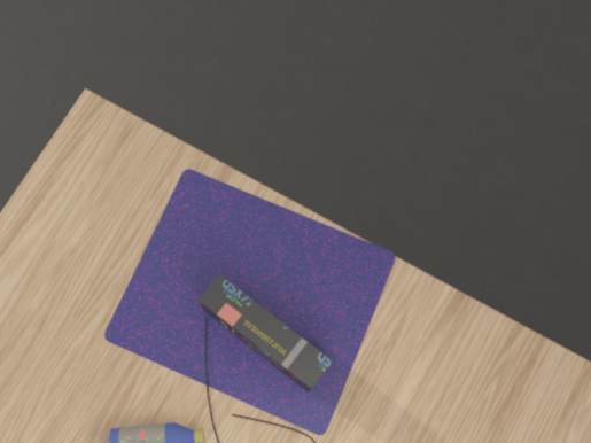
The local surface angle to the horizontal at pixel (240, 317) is 0°.
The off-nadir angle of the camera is 17°.
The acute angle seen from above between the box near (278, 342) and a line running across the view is 37°.
